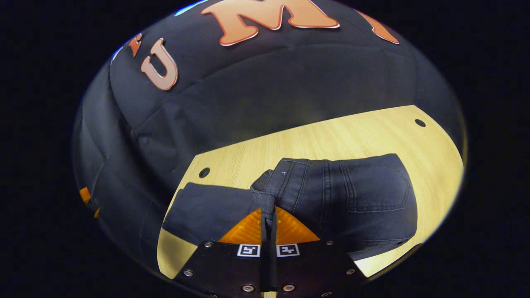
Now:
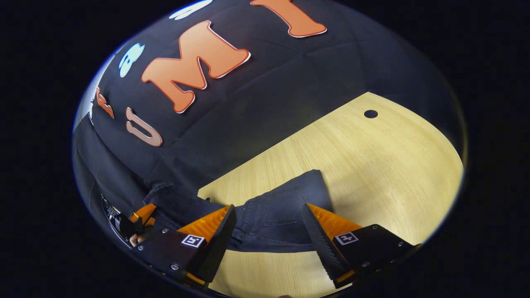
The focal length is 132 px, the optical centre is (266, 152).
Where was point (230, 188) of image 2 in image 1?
[245, 161]
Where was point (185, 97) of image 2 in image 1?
[244, 30]
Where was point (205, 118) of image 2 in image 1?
[254, 60]
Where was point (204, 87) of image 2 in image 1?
[276, 28]
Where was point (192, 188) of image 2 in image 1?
[186, 153]
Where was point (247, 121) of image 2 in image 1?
[306, 82]
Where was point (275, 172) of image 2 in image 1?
[327, 151]
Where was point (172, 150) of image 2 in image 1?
[183, 96]
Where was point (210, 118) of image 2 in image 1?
[262, 62]
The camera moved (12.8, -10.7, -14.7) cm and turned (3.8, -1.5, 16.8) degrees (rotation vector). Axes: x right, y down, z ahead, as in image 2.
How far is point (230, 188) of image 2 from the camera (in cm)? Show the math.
Same point in image 1: (245, 161)
Lens distortion: too large to triangulate
Depth ≈ 55.3 cm
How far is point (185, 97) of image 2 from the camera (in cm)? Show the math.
Same point in image 1: (244, 30)
Lens distortion: too large to triangulate
Depth ≈ 36.4 cm
